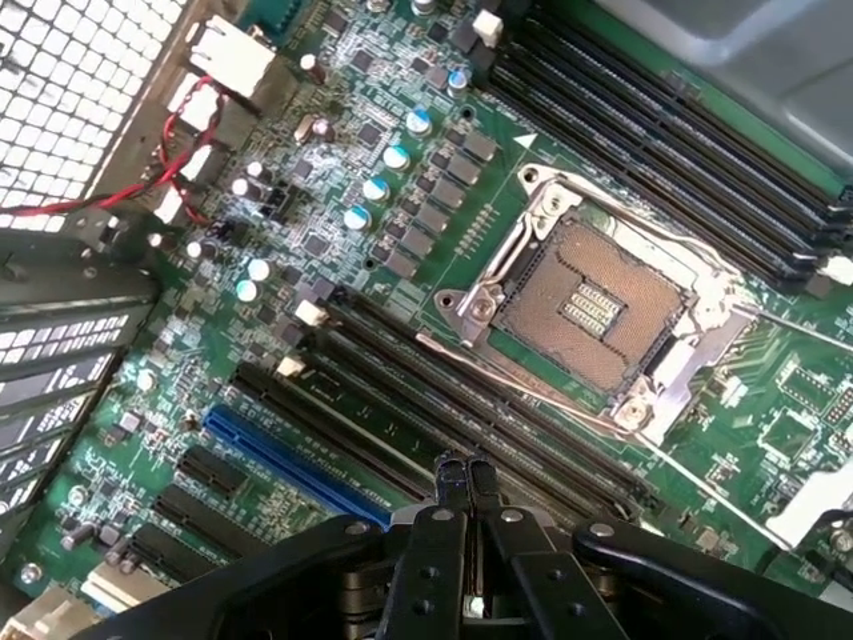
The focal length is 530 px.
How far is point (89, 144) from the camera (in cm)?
15.7
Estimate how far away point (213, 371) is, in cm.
20.9
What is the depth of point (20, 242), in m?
0.154
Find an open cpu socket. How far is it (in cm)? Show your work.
Location: (588, 302)
Edges: (499, 249), (709, 365)
Size in pixels = sqrt((709 - 499)^2 + (365 - 249)^2) = 240 px
True size: about 8.6 cm
Depth = focal length * true size / size in pixels = 530 * 8.6 / 240 = 19.0 cm
